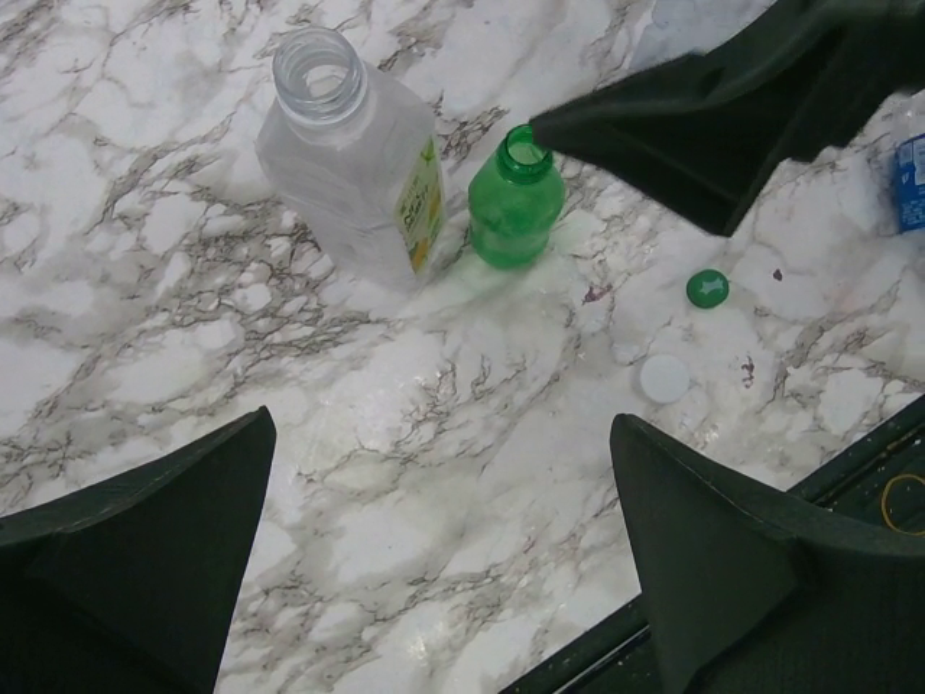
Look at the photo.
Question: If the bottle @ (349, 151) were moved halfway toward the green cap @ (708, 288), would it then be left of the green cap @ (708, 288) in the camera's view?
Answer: yes

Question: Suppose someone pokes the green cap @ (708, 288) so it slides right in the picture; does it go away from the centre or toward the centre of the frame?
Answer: away from the centre

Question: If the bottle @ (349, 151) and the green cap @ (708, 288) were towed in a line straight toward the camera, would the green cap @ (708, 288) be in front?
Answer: no

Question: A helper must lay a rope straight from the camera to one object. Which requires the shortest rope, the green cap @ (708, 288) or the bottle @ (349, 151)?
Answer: the bottle

